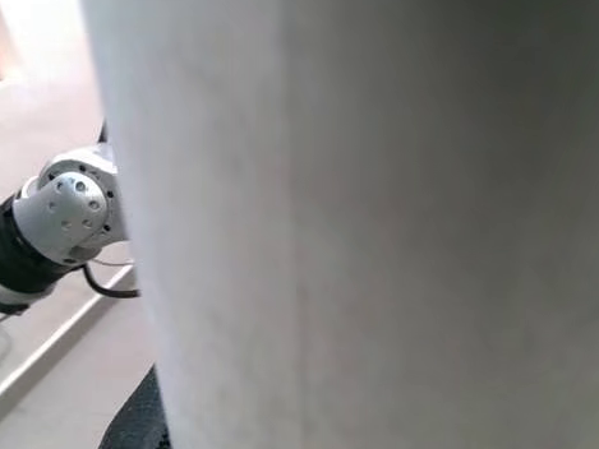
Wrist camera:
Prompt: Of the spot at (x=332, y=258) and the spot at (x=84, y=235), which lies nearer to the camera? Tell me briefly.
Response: The spot at (x=332, y=258), by the look of it.

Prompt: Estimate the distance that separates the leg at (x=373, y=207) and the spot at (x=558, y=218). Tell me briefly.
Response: Roughly 1.5 cm in a straight line.

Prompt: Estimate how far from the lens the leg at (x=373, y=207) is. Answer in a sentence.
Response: The camera is 4.3 cm from the leg at (x=373, y=207).

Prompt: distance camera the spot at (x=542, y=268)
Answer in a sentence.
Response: Its depth is about 4.4 cm.

